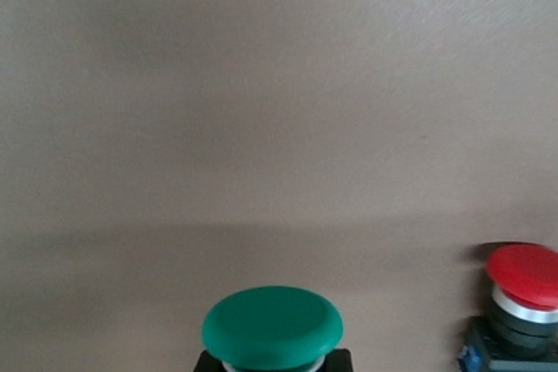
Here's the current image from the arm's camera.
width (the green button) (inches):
1.5
